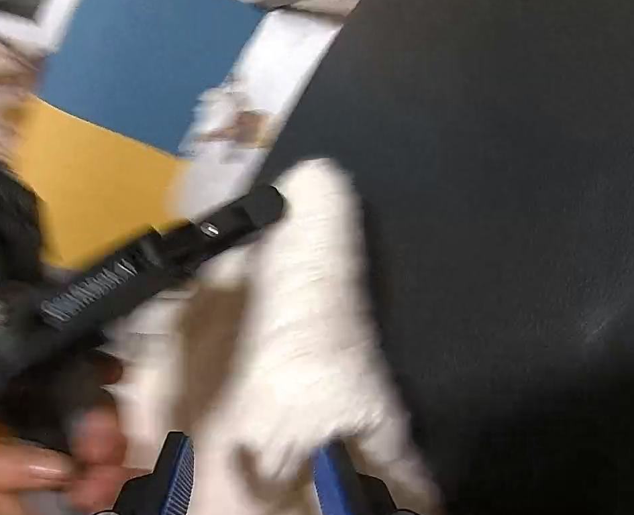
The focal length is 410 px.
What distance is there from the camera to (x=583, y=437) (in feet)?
0.285

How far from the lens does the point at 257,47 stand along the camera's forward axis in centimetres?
70.2

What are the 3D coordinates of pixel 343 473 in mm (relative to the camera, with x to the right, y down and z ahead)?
(8, 54, 95)

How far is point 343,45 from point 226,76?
0.570m

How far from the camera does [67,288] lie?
0.436 feet

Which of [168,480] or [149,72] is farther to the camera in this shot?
[149,72]

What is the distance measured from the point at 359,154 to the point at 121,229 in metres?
0.838

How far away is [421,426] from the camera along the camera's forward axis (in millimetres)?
134

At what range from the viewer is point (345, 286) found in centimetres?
17.4

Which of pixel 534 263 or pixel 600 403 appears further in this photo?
pixel 534 263

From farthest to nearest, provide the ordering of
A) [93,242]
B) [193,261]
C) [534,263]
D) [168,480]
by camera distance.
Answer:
[93,242] > [193,261] > [534,263] > [168,480]

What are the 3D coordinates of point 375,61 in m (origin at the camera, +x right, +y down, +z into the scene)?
(0.043, -0.134, 0.257)

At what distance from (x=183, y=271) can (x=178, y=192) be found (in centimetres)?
78.0

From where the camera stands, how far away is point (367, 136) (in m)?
0.232

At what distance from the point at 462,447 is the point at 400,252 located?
0.087 meters

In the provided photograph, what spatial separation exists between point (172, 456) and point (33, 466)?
99mm

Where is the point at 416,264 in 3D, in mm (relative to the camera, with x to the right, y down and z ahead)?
(41, 2, 167)

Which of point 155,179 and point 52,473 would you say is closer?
point 52,473

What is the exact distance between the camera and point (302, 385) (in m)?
0.150

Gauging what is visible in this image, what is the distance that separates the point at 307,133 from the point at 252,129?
0.389 meters

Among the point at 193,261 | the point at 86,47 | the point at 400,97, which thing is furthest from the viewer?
the point at 86,47

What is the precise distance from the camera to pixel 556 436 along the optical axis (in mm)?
94

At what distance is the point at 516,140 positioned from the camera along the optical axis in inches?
5.63
